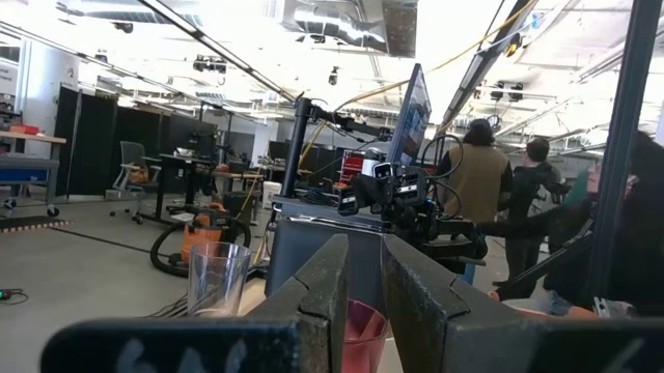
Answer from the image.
- So which is further, the spot at 221,230 or the spot at 381,227?
- the spot at 221,230
- Camera distance of the spot at 611,170?
- 0.685 m
- how far away is the spot at 296,253 from the camera in this shot
- 0.640 m
- The spot at 478,161 is how far from the camera?
- 2.514 m
- Measure the straight-line distance from the spot at 611,170 to the spot at 479,319.
- 0.835 m
- The spot at 471,302: less than 0.085 m from camera?
- yes
- Could you work out the distance between the spot at 478,161 and the spot at 221,230?
- 2.513 m
- Camera distance of the spot at 479,319?
- 0.057 m
